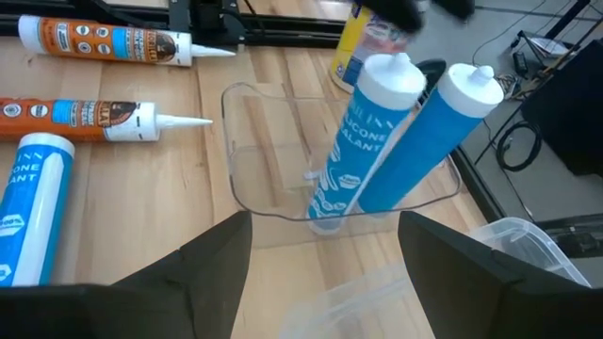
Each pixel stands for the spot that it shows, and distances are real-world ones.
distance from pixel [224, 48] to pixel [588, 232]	140 cm
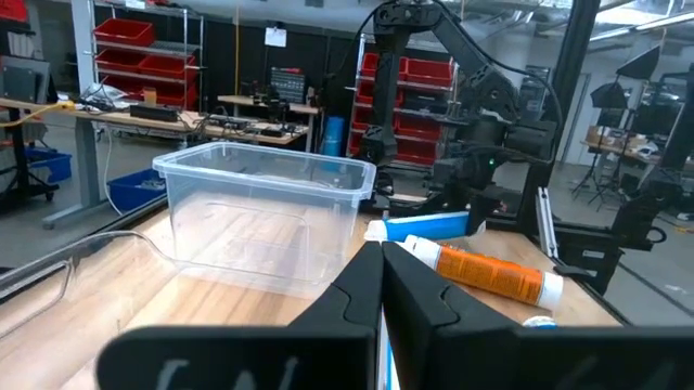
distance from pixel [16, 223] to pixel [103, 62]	269 cm
